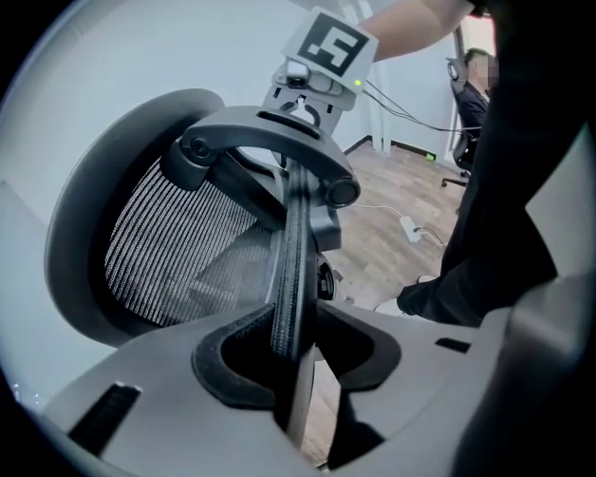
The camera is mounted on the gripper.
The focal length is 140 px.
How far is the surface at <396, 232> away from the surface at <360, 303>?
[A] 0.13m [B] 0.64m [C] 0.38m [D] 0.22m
[B]
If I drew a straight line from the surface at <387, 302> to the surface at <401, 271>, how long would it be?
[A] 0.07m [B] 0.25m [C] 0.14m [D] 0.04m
[B]
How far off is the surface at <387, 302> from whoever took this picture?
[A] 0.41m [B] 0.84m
[B]
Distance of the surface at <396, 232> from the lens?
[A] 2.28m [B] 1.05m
[B]
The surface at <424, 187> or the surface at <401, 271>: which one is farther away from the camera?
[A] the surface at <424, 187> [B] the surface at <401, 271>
[A]
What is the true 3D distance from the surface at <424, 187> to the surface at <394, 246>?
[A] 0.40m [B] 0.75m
[B]
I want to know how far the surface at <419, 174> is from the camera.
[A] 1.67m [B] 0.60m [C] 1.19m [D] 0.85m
[C]
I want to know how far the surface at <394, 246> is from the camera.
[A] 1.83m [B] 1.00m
[B]
